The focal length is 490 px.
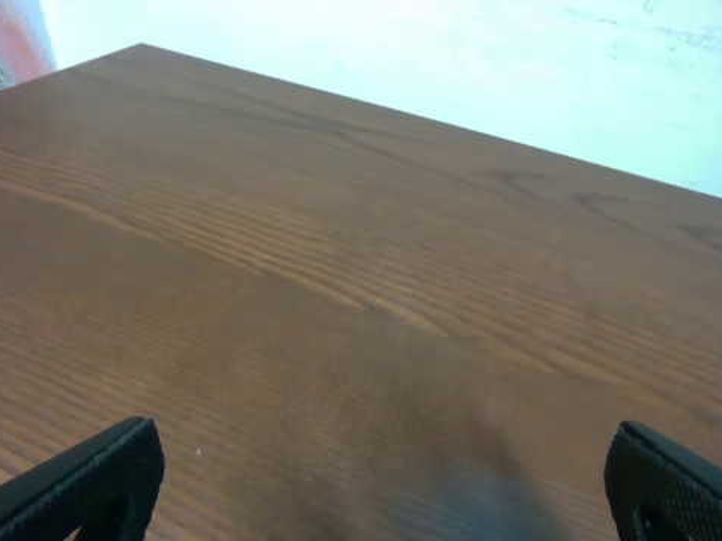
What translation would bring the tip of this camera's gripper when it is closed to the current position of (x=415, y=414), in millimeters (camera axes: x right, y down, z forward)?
(29, 48, 183)

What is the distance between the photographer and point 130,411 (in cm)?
26.0

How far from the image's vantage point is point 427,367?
11.98 inches

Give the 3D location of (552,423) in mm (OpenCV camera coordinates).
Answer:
(113, 90, 283)

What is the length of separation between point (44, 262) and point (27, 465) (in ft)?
0.505

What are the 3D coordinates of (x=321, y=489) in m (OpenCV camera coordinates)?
(-0.019, 0.107, 0.239)

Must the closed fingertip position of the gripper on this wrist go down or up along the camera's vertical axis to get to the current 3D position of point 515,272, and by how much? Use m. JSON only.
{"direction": "up", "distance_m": 0.032}

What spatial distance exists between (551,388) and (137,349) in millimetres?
252

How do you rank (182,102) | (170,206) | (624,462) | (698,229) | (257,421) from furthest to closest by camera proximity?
(182,102)
(698,229)
(170,206)
(257,421)
(624,462)

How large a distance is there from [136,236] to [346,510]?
0.252 meters

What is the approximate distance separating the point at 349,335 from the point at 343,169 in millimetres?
219

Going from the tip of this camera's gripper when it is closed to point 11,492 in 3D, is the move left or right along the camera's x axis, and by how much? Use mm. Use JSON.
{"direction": "left", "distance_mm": 49}

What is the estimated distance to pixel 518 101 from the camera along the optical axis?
1.917 ft

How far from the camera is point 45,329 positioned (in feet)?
0.966

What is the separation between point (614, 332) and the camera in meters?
0.348

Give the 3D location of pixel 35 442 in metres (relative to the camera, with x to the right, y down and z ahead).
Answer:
(-0.158, 0.084, 0.241)

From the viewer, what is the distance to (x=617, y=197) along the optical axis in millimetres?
510

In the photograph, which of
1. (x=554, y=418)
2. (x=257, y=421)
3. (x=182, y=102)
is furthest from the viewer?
(x=182, y=102)

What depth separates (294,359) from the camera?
0.298 metres

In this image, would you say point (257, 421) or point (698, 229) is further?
point (698, 229)

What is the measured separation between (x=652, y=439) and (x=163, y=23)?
30.39 inches

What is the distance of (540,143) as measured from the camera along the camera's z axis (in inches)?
23.74

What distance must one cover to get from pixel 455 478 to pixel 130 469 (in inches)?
7.87

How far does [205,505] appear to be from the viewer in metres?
0.227

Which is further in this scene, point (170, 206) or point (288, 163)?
point (288, 163)

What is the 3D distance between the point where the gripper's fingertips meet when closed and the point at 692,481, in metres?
0.053

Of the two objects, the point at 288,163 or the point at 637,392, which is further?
the point at 288,163
